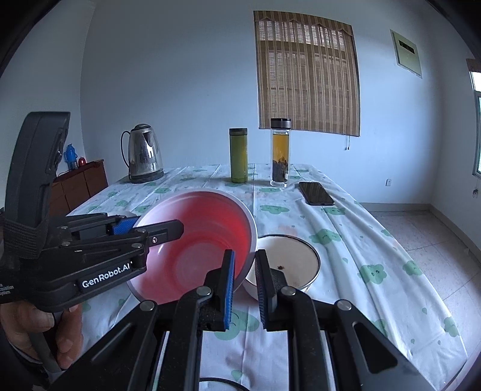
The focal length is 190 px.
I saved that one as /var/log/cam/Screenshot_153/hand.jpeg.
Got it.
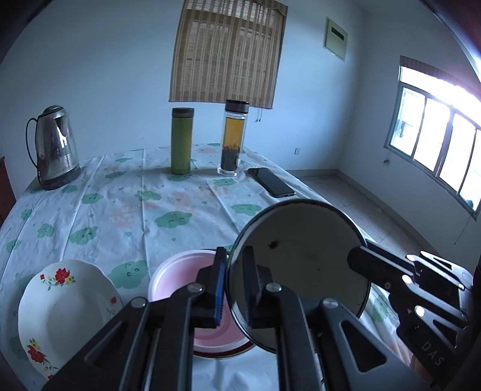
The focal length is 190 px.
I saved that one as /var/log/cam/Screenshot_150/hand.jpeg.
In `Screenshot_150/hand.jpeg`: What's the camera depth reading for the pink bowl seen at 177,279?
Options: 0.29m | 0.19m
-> 0.19m
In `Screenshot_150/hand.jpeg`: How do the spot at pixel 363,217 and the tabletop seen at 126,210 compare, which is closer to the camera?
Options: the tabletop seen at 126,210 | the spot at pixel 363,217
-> the tabletop seen at 126,210
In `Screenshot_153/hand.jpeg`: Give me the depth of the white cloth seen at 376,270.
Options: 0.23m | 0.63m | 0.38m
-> 0.23m
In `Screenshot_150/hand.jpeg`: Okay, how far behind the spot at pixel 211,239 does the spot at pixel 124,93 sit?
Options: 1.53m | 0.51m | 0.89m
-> 0.89m
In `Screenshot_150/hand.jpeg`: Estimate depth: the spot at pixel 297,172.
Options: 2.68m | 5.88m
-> 2.68m
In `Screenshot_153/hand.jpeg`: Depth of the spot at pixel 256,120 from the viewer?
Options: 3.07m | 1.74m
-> 1.74m
